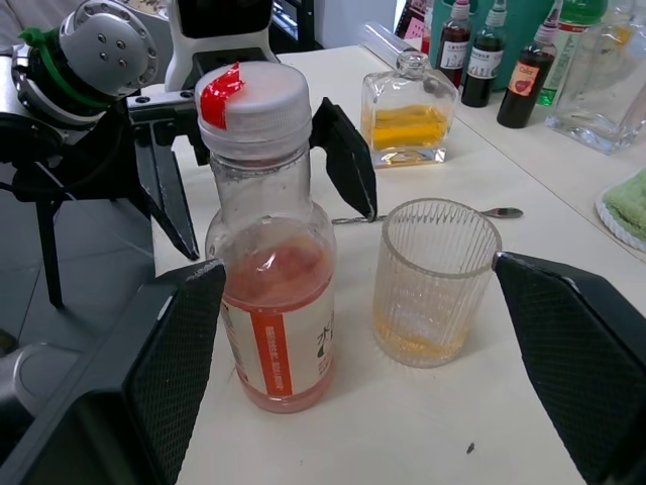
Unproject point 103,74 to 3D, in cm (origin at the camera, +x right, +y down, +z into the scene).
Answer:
(-14.5, -10.9, 25.9)

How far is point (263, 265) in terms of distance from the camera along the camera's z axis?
6.48 inches

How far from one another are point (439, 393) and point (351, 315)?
3.23 inches

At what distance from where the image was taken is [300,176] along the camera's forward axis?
0.151m

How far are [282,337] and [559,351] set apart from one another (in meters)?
0.132

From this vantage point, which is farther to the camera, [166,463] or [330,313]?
[330,313]

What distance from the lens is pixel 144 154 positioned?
0.164 m

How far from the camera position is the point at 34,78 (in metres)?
0.265

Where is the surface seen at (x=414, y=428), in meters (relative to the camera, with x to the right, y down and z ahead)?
(0.055, 0.116, 0.241)

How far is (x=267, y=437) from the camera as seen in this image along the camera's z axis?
9.26 inches

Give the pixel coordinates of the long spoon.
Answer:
(503, 213)

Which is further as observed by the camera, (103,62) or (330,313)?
(103,62)

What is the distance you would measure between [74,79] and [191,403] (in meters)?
0.270

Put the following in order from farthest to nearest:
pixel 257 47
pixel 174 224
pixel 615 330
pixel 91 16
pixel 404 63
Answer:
pixel 404 63 > pixel 91 16 > pixel 257 47 > pixel 174 224 > pixel 615 330

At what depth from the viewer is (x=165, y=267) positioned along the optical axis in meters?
0.322

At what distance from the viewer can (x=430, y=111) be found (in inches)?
16.28

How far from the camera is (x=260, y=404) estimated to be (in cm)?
24.1

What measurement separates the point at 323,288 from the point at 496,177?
0.327 metres
